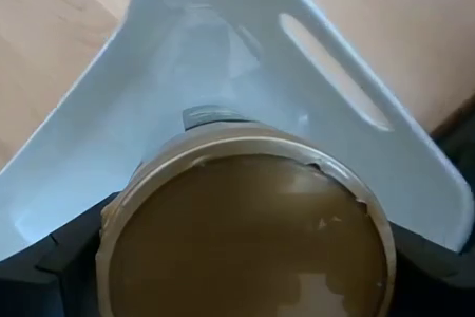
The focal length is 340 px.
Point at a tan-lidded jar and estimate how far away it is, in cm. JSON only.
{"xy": [247, 249], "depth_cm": 6.7}
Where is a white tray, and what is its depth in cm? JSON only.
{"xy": [200, 50], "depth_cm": 17.6}
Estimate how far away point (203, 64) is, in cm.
17.8
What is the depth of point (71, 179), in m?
0.20
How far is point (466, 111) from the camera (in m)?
0.18
